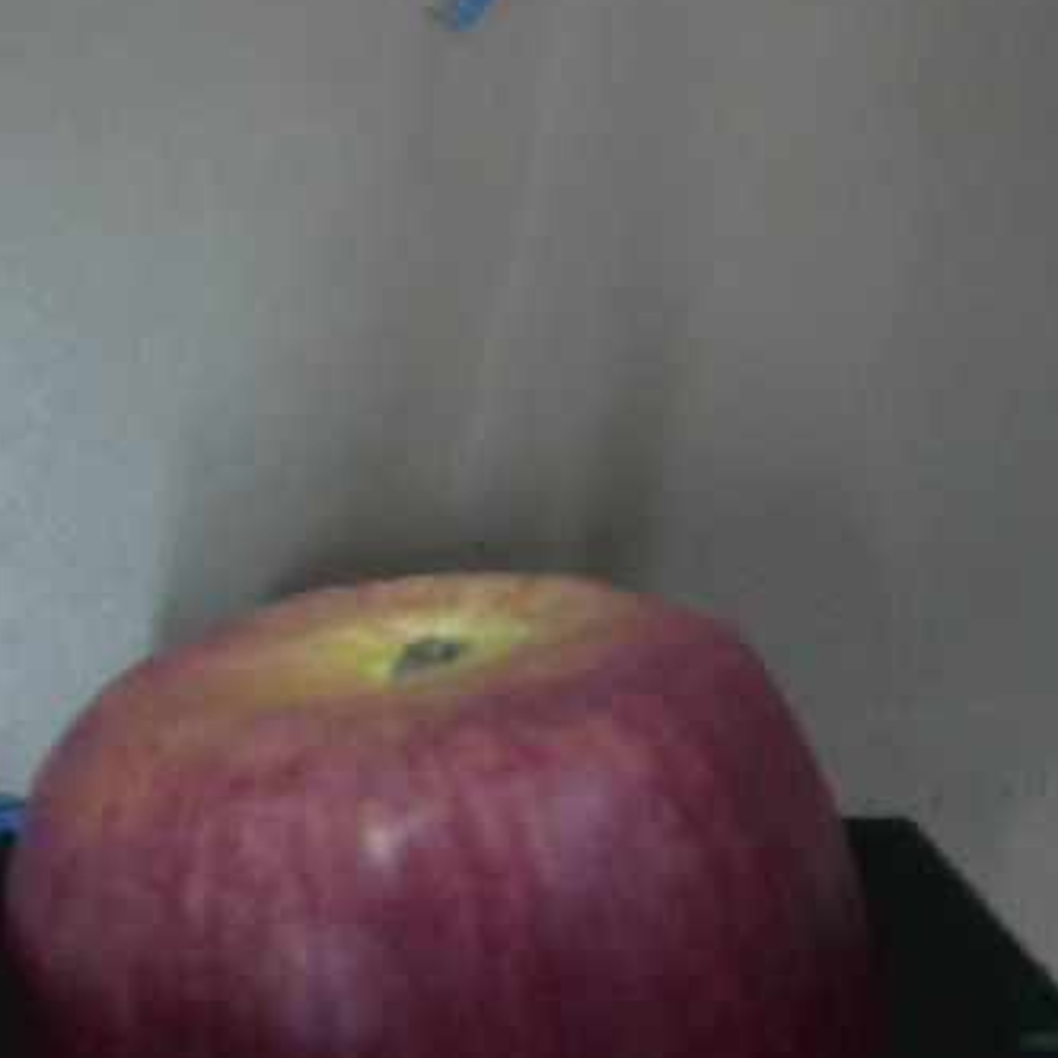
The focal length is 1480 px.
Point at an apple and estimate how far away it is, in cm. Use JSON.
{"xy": [415, 839], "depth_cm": 11.4}
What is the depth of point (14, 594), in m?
0.172
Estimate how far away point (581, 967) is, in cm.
11.1
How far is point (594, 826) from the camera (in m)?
0.115
